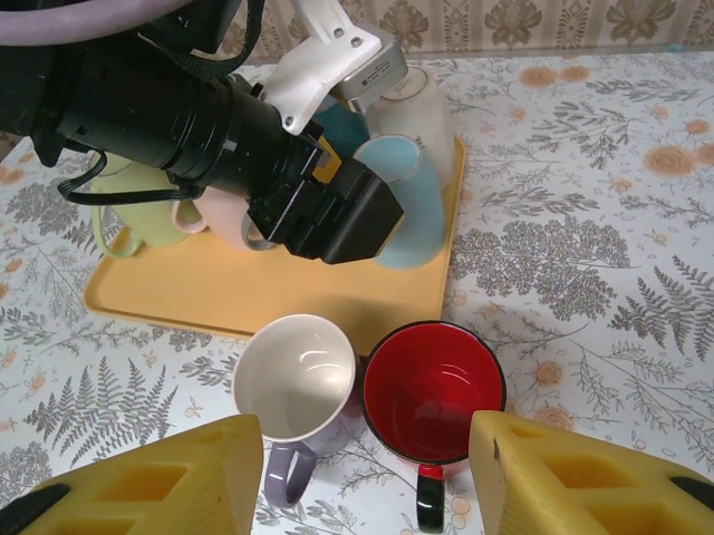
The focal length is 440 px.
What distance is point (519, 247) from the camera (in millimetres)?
400

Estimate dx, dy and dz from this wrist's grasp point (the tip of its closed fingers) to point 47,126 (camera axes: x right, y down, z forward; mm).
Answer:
(-127, -92, 80)

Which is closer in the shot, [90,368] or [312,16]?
[312,16]

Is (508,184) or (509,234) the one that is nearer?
(509,234)

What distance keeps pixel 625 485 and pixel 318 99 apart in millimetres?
220

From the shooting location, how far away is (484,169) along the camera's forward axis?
0.457m

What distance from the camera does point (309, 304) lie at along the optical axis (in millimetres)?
412

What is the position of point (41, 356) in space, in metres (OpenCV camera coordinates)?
(-0.332, 0.093, 0.449)

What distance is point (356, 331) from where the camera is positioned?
38.6 cm

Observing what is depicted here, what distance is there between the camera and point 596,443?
0.074 metres

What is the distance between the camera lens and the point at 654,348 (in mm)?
329

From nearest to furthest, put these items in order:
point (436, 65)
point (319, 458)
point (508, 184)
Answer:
point (319, 458), point (508, 184), point (436, 65)

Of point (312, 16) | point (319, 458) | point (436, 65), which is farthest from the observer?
point (436, 65)

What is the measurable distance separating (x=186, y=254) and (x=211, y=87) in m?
0.301

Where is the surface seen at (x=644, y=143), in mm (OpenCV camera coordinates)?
(285, -125, 432)

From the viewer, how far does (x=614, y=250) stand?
379 millimetres

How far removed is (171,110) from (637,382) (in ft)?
1.159

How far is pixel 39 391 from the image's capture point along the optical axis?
426 millimetres

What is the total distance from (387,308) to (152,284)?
259 mm

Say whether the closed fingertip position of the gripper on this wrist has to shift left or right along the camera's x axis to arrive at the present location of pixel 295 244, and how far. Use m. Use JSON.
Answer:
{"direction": "left", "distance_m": 0.039}

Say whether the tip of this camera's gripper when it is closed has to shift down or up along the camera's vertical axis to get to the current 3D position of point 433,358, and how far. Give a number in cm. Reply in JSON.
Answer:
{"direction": "down", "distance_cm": 3.2}

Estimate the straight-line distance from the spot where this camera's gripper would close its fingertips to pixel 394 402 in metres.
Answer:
0.252

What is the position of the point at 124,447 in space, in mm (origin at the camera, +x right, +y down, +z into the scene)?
(-206, 158, 377)

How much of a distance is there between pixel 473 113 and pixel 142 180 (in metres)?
0.367

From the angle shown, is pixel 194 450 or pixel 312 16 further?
pixel 312 16

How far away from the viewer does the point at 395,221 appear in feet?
0.900

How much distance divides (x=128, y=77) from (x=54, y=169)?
22.30 inches
